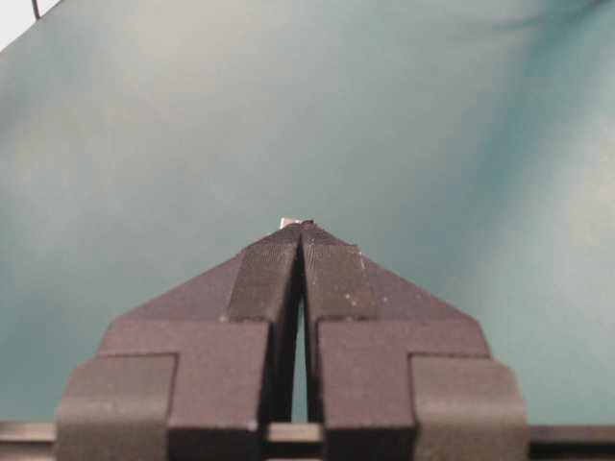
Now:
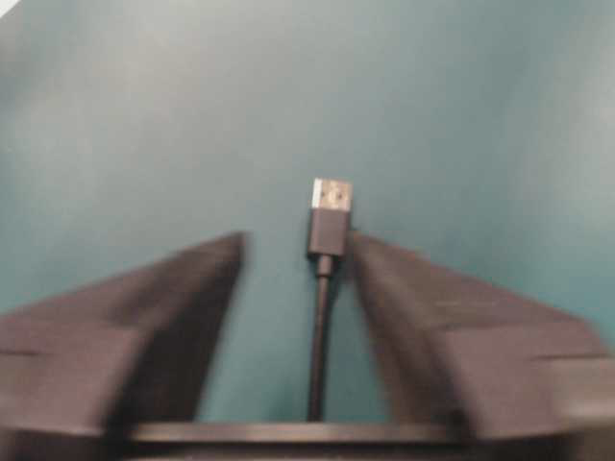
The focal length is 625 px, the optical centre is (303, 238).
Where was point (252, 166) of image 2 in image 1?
[228, 195]
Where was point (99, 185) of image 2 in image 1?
[83, 208]
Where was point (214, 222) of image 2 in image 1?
[191, 244]
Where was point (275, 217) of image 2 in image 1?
[248, 242]
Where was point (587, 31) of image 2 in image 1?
[535, 86]
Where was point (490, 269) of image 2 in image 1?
[445, 294]
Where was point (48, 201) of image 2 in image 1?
[33, 221]
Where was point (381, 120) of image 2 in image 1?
[349, 158]
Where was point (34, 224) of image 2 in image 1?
[18, 242]
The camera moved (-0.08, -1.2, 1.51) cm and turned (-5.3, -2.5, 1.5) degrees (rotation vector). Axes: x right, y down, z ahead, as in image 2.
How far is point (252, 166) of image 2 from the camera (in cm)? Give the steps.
In image 1: (228, 195)
Lens distortion: small
Without the rotation = (228, 195) rotated by (5.3, 2.5, -1.5) degrees = (253, 138)
Shift in y = 138 - 166 = -28 px
Pixels from centre = 138 - 238 = -100 px
Depth = (focal length × move down - pixels from centre × move ahead) / shift = (625 × (-1.2) - (-100) × 1.51) / (-28) = (-750 - (-151)) / (-28) = -599 / (-28) = 21.4 cm
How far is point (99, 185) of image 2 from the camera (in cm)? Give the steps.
In image 1: (83, 208)
Lens distortion: small
Without the rotation = (83, 208) rotated by (5.3, 2.5, -1.5) degrees = (110, 156)
Shift in y = 156 - 185 = -29 px
Pixels from centre = 156 - 238 = -82 px
Depth = (focal length × move down - pixels from centre × move ahead) / shift = (625 × (-1.2) - (-82) × 1.51) / (-29) = (-750 - (-123.82)) / (-29) = -626.18 / (-29) = 21.6 cm
